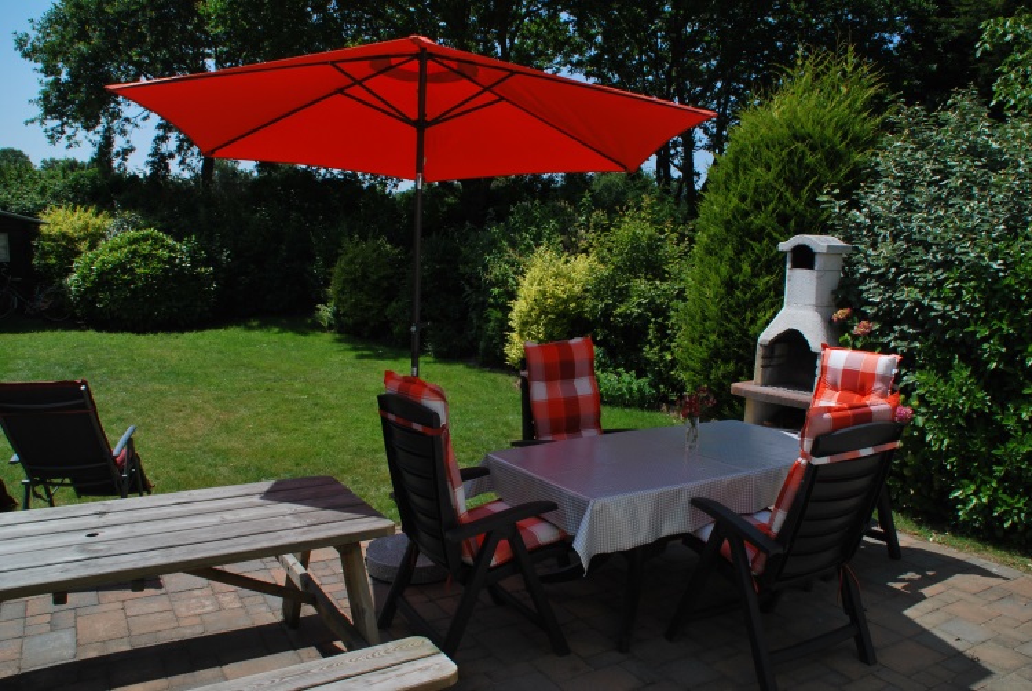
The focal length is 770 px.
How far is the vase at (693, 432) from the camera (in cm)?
388.3
